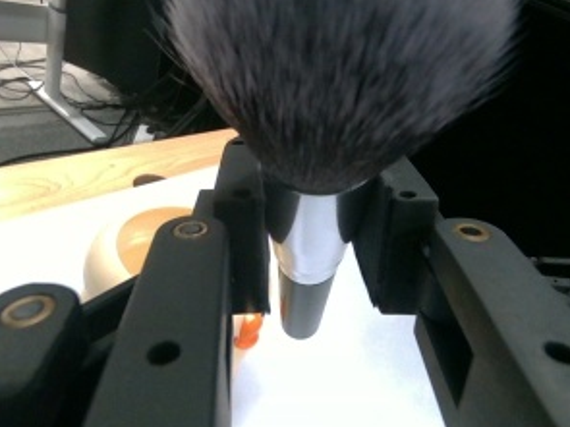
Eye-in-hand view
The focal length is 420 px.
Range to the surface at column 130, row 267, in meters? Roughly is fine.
0.23

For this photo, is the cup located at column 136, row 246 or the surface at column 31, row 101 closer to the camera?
cup located at column 136, row 246

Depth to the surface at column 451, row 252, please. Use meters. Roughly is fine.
0.07

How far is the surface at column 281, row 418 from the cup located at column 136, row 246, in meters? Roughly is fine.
0.15

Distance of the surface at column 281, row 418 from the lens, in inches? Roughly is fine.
11

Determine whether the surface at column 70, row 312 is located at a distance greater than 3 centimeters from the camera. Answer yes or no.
Yes.

